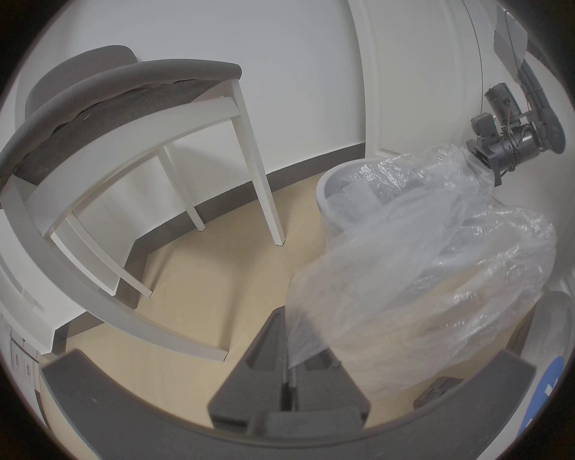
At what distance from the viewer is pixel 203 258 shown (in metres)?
0.493

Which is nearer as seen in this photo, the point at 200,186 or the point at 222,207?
the point at 200,186

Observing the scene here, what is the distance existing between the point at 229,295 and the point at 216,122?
382mm

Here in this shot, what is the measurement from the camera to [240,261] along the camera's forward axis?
45.2cm

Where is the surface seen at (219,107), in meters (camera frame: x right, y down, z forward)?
(-0.107, -0.193, 0.193)

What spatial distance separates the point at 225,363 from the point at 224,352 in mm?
25

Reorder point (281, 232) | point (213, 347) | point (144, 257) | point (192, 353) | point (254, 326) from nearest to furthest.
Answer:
point (192, 353), point (213, 347), point (254, 326), point (281, 232), point (144, 257)

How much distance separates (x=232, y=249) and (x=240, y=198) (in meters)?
0.265

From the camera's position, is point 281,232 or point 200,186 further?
point 200,186

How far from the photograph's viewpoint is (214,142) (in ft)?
1.636

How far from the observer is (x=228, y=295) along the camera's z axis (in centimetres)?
37.5

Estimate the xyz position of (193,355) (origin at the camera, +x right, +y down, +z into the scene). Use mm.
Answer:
(-158, 210, 193)

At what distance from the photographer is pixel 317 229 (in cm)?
49.2

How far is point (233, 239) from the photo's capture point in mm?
534

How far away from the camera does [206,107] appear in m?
0.172

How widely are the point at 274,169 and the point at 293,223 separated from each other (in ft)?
0.968

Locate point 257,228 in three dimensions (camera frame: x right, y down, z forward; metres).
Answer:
(-0.108, -0.008, 0.552)

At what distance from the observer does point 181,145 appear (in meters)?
0.446

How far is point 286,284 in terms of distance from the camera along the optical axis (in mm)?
373

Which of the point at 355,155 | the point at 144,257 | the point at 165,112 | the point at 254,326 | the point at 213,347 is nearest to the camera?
the point at 165,112

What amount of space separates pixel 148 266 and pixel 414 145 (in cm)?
109.5

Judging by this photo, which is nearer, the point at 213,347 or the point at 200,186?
the point at 213,347

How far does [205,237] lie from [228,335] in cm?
39.4
